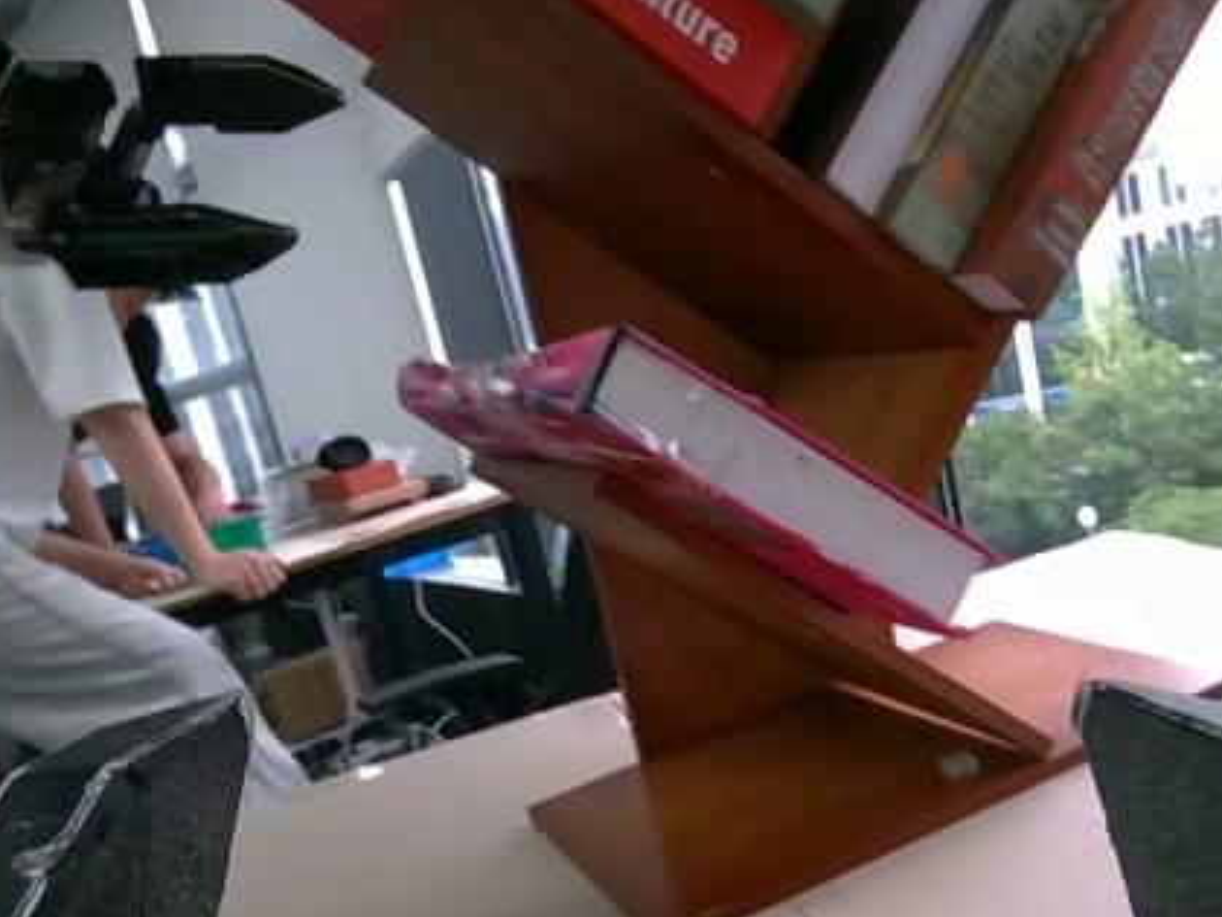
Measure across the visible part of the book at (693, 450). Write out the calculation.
Real size ≈ 17.4 cm
Endpoints: (485, 361), (975, 571)
Size in the image = √((975 - 485)² + (571 - 361)²) = 533 px
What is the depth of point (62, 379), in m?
1.255
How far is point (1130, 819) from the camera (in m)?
0.093
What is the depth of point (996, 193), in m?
0.411
